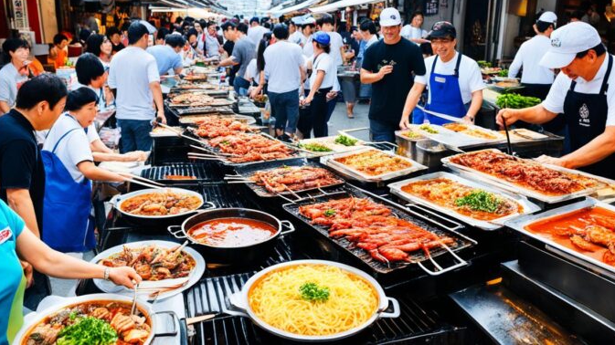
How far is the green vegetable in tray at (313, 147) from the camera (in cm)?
521.3
